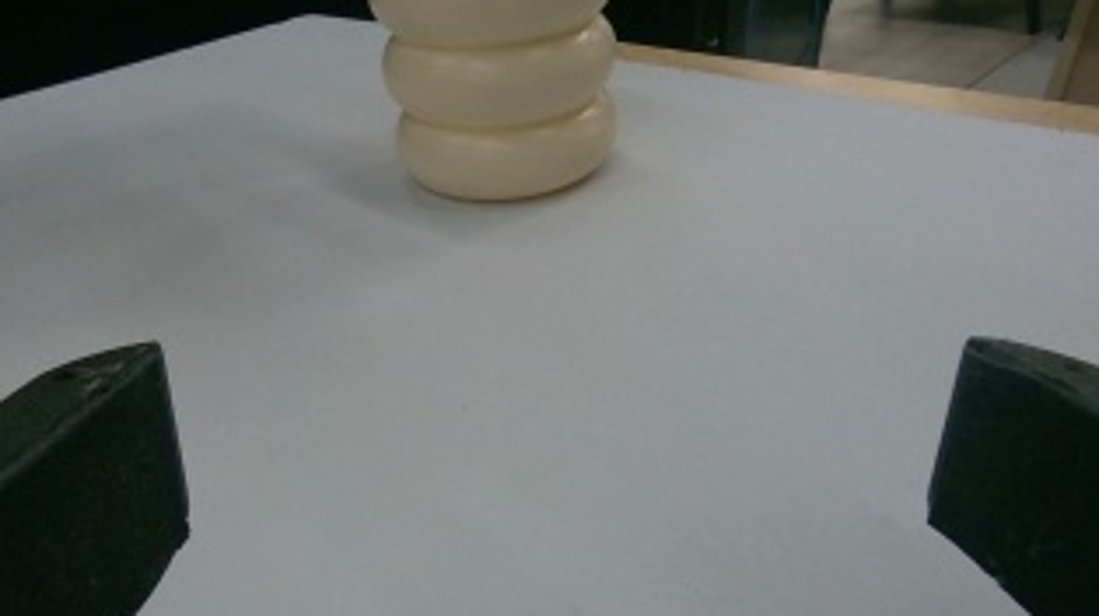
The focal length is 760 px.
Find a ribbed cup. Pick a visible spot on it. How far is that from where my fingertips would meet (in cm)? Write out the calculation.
Where the fingertips would meet: at (563, 425), depth ≈ 11.2 cm
Ribbed cup: at (505, 82), depth ≈ 30.0 cm
Ahead = object depth - fingertip depth = 30.0 - 11.2 = 18.8 cm
Right of the fingertips ≈ -0.8 cm
Down from the fingertips ≈ -12.4 cm
Distance = √(ahead² + right² + down²) = √(18.8² + (-0.8)² + (-12.4)²) = 22.5 cm
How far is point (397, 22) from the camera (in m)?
0.302
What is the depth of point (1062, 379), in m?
0.075
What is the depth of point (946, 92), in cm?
44.3
